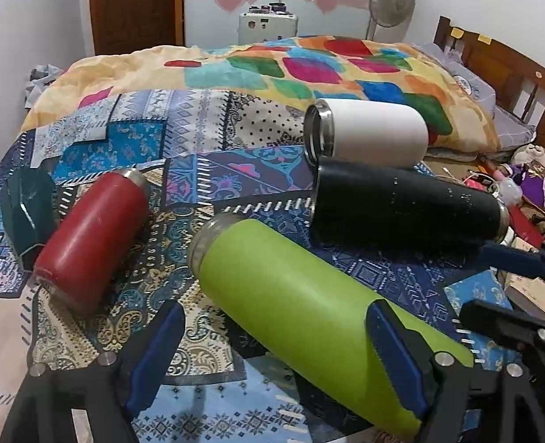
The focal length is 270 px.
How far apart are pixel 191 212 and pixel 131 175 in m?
0.07

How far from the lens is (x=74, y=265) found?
5.70 inches

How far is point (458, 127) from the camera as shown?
682mm

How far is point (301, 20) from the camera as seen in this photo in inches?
64.81

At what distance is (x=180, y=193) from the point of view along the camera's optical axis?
0.880 ft

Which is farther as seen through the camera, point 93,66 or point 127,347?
point 93,66

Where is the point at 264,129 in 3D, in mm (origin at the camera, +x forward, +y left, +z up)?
(514, 15, 181)

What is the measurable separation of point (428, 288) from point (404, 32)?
2060mm

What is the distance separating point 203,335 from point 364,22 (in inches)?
95.17

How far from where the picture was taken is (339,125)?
25.0 centimetres

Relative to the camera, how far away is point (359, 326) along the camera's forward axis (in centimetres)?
11.8

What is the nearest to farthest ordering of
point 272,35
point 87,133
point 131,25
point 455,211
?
1. point 455,211
2. point 87,133
3. point 272,35
4. point 131,25

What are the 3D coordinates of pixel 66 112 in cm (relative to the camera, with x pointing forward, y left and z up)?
(46.2, 48.1, 26.1)

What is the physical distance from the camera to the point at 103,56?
602 millimetres

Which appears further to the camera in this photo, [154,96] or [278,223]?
[154,96]

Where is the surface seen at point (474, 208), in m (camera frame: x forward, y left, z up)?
(0.195, -0.181, 0.014)

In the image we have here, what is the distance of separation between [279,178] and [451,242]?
0.627ft

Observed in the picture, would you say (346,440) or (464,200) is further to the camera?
(464,200)

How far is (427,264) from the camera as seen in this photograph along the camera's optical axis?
0.22 m

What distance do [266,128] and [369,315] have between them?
0.47 meters

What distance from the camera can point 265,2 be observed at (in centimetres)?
150.8

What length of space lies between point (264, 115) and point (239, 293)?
17.29 inches

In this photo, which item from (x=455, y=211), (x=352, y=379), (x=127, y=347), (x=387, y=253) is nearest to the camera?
(x=127, y=347)
